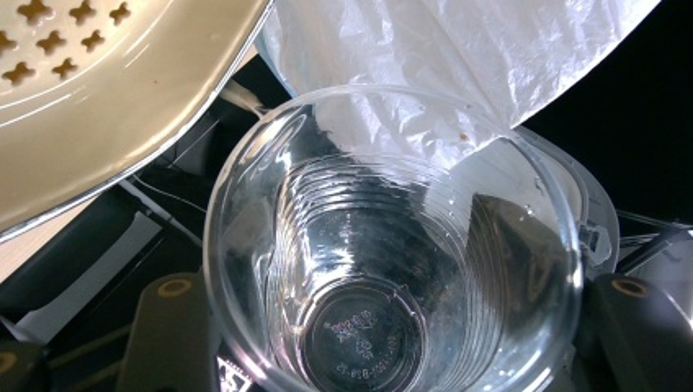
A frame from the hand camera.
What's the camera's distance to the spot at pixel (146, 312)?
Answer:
~65 mm
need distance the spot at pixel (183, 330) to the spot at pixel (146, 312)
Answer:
~9 mm
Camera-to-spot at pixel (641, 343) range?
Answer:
~57 mm
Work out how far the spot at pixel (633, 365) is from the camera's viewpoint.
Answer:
~54 mm
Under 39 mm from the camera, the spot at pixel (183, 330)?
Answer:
no
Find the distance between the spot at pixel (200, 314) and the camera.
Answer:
~65 mm
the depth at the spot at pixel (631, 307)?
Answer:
~66 mm
